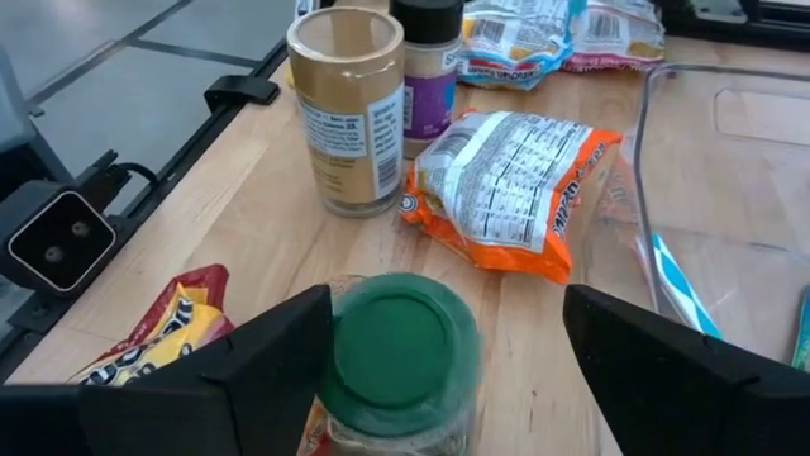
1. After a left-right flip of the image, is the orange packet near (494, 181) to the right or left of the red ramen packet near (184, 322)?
left
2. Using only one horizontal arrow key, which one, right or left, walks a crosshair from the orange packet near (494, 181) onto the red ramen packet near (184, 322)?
left
